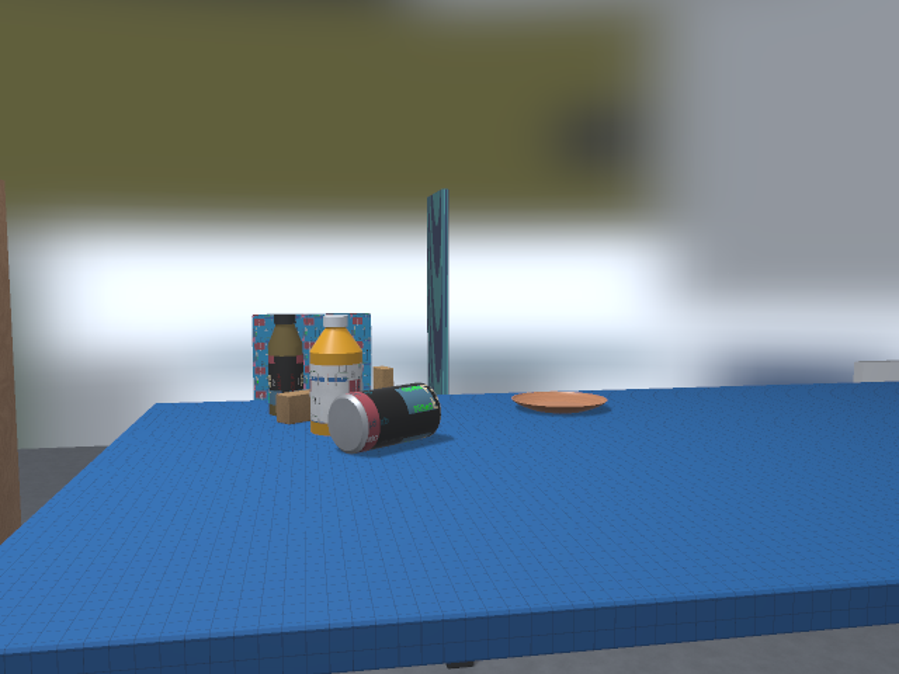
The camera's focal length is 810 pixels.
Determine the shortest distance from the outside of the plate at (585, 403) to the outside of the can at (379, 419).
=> 202mm.
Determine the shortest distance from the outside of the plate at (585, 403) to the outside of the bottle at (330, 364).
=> 234mm.
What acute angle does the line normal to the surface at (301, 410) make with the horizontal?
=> 0°.
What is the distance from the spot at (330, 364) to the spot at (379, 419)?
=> 131mm.
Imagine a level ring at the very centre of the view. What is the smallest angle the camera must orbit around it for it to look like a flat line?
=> 5°.
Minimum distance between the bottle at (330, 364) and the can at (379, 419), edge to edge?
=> 41mm.
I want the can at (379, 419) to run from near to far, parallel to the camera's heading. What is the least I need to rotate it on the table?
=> 42°.
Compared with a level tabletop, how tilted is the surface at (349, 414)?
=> 90°.
